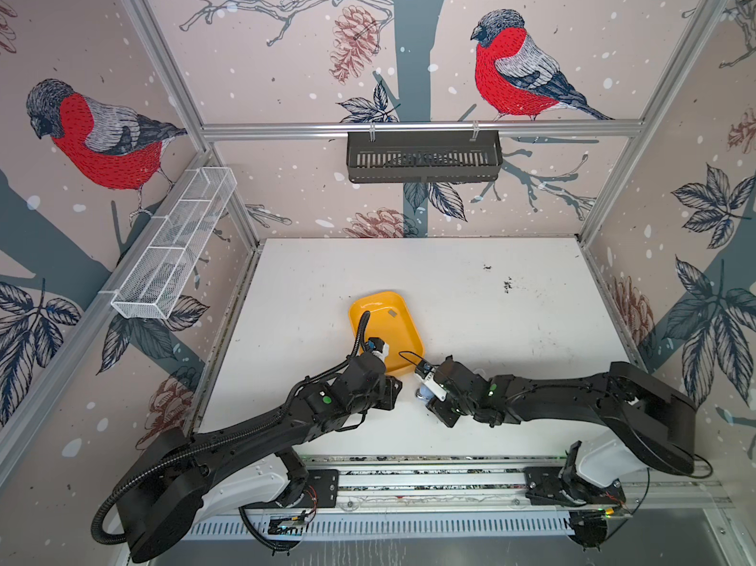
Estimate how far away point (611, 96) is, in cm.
89.3
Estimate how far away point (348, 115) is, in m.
0.95
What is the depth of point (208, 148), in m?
0.96
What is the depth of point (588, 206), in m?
1.18
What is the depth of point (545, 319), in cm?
103.1
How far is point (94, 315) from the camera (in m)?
0.61
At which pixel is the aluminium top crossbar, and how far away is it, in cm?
(193, 130), 92.6 cm
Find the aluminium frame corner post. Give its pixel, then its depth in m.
(158, 47), 0.777 m
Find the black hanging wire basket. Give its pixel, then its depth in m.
(422, 157), 1.058 m
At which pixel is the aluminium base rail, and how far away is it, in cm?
(436, 497), 73.8 cm
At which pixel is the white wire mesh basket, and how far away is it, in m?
(152, 280), 0.726 m
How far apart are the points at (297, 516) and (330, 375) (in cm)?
33.4
